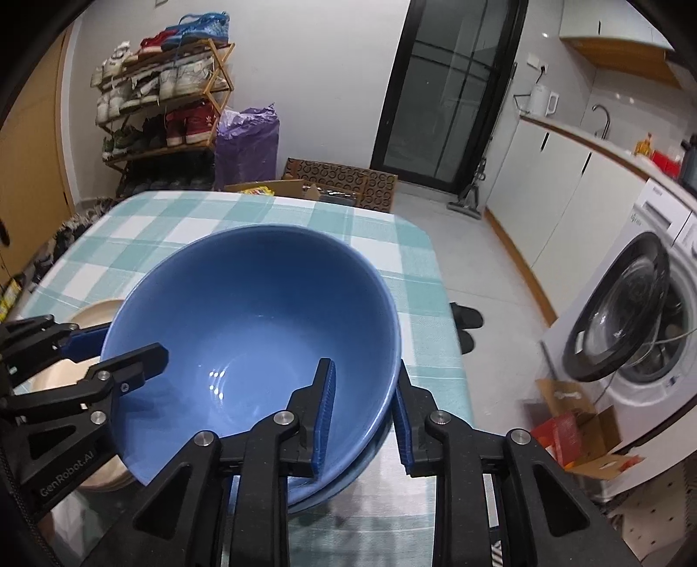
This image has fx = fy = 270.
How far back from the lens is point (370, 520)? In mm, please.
152 millimeters
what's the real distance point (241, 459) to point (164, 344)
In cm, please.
12.6 centimeters
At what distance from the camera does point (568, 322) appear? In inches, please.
31.8 inches
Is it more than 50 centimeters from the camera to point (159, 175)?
Yes
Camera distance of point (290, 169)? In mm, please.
1011 millimeters
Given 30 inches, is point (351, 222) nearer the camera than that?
Yes
